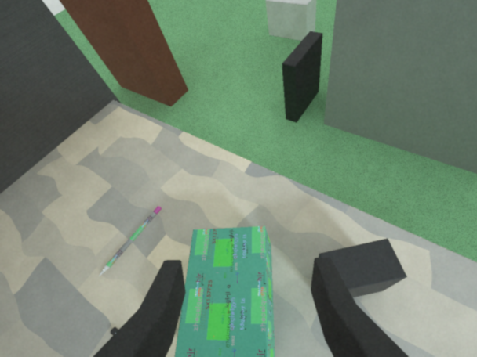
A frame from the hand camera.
The TCP must translate sideways to align with the pen at (131, 239), by 18.6 cm to the left.
The side offset from the fingertips to the box at (227, 295) works out to 2.1 cm to the left.
Looking at the spot at pixel (238, 271) and the spot at pixel (379, 222), the one closer to the robot's fingers is the spot at pixel (238, 271).
In the camera picture, the vertical way to aim at the box at (227, 295) is down.
